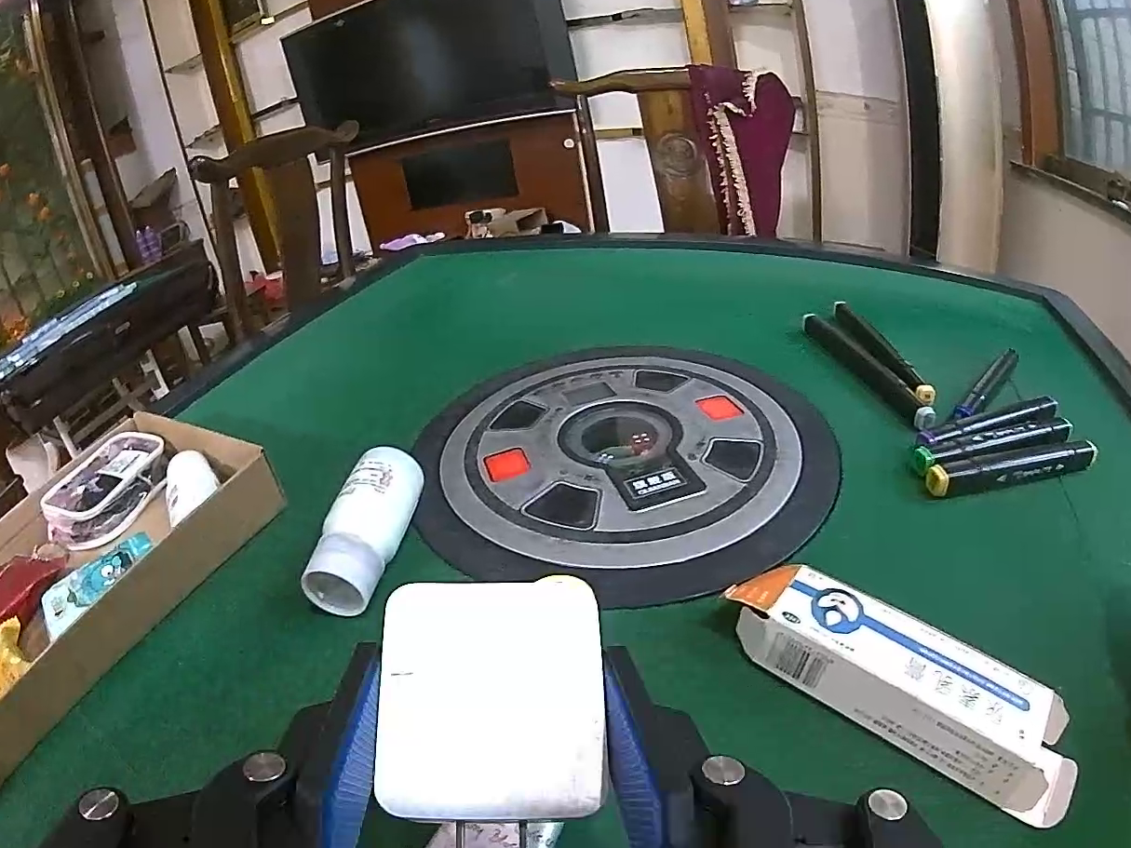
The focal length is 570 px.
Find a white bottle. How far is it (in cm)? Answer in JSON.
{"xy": [368, 519], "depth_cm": 23.7}
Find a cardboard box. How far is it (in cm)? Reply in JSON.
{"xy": [942, 701], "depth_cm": 12.4}
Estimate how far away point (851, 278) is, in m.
0.44
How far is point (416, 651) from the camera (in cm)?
11.2
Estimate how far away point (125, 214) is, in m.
2.54
